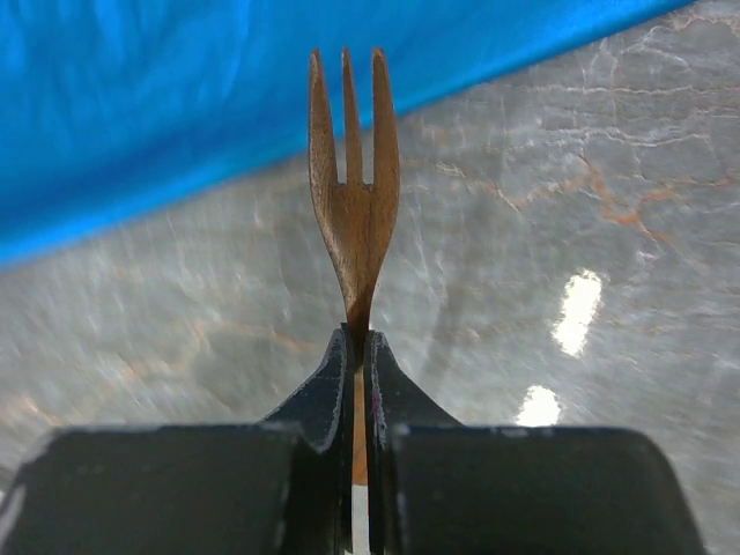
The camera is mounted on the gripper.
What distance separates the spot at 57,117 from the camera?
Roughly 10.6 in.
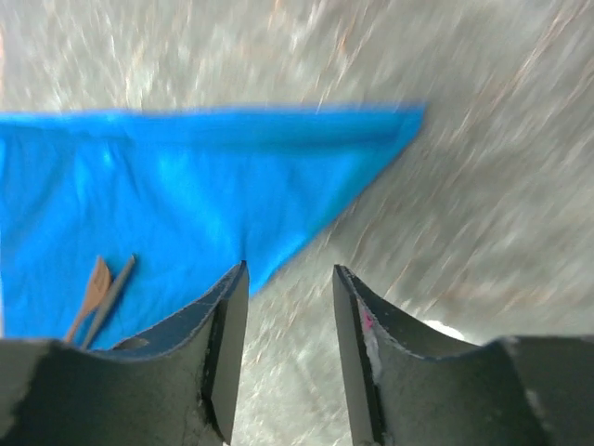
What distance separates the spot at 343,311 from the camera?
Roughly 4.4 in.
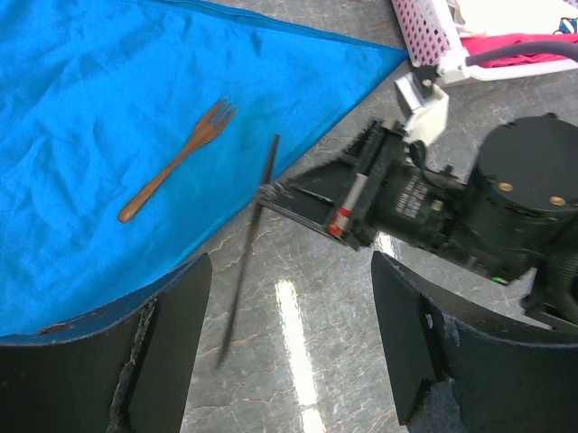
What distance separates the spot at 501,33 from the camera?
Roughly 16.5 in.
